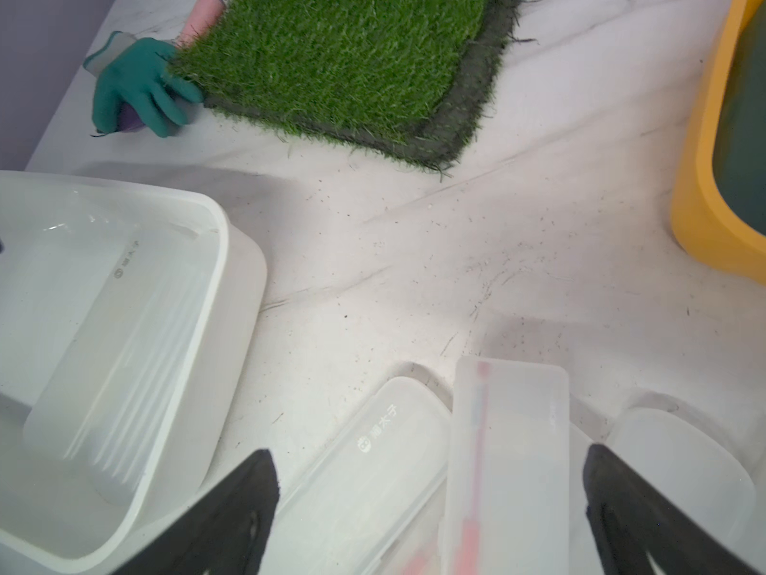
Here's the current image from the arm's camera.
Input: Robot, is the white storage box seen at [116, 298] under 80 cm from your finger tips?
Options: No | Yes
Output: Yes
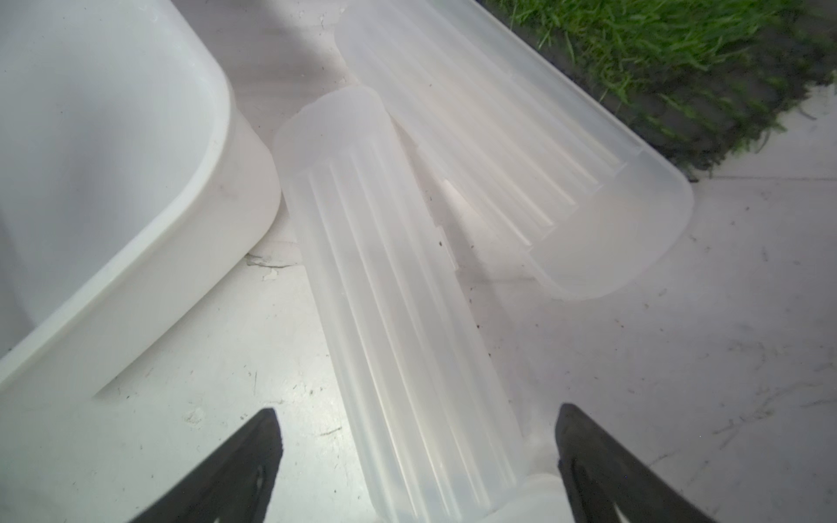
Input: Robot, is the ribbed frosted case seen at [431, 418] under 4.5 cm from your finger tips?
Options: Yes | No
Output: No
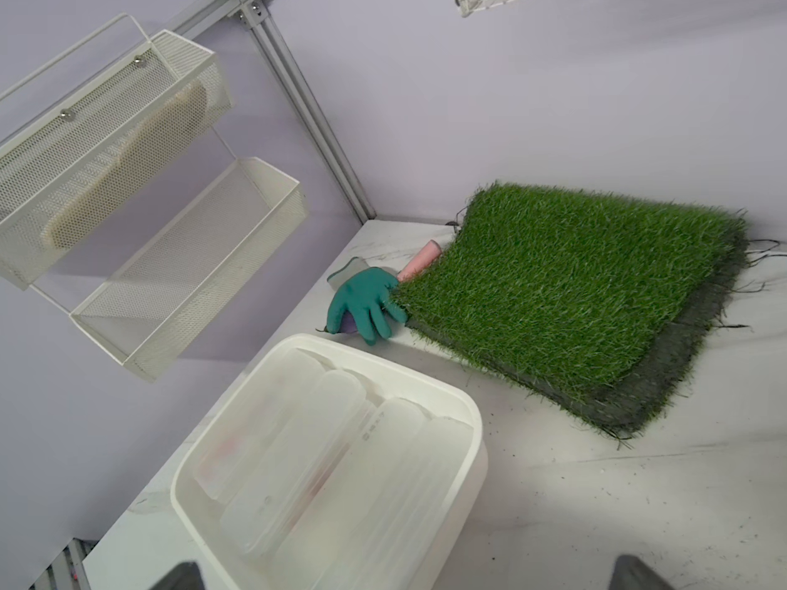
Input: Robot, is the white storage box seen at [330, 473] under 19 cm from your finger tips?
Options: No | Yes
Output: No
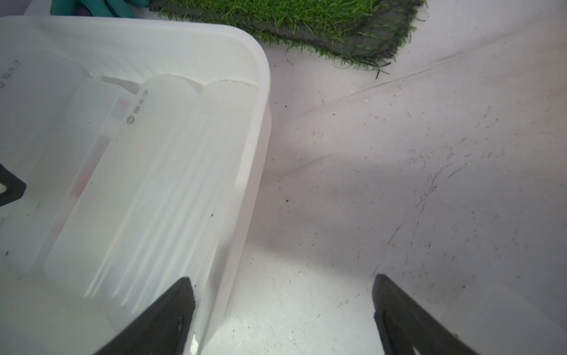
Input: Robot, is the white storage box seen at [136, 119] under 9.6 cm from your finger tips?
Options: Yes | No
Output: No
